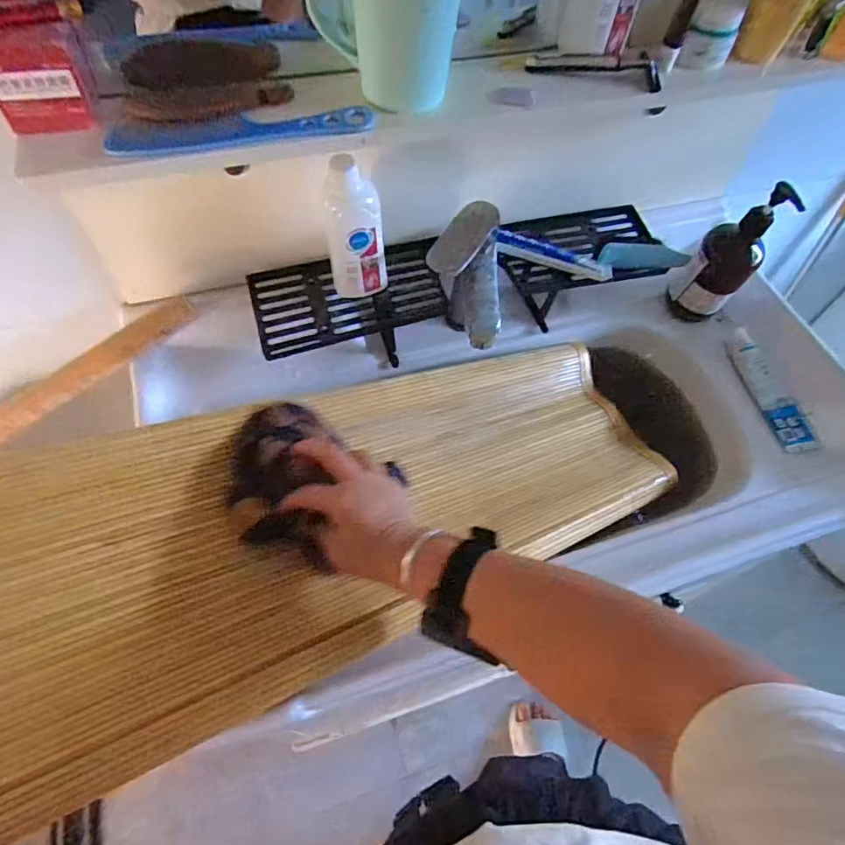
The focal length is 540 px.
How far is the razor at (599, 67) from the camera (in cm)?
49.8
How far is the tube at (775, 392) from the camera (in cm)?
68.1
